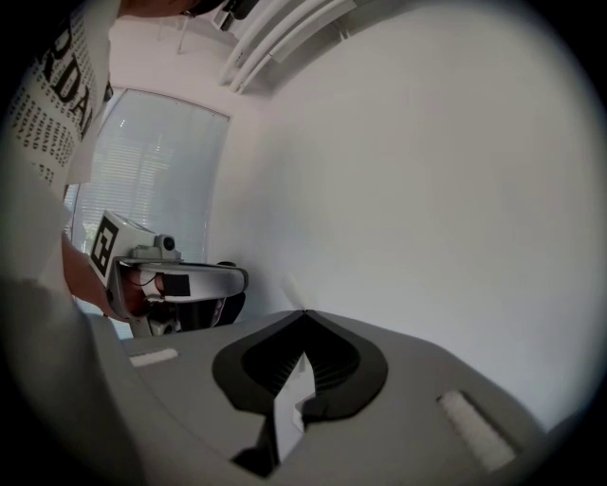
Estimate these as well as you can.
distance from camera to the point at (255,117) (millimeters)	1105
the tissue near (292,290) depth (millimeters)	641
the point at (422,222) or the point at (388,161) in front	point at (422,222)
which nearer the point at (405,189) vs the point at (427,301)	point at (427,301)
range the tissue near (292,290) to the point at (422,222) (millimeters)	566
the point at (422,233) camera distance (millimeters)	306
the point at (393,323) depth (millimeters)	345
